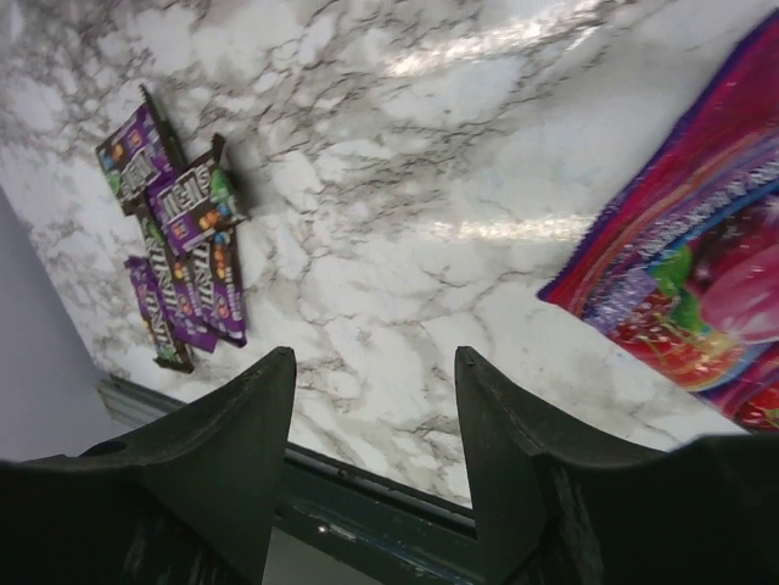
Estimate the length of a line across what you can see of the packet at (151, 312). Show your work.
Actual span: about 12.6 cm
Endpoints: (128, 259), (177, 369)
Apparent span = sqrt((177 - 128)^2 + (369 - 259)^2) = 120 px
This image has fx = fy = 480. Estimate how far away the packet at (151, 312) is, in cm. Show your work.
Depth = focal length * actual span / apparent span = 480 * 12.6 / 120 = 50.4 cm
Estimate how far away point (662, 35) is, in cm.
17.4
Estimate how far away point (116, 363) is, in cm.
66.3
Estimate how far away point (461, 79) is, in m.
0.22
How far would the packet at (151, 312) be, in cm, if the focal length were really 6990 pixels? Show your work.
Depth = focal length * actual span / apparent span = 6990 * 12.6 / 120 = 734.0 cm
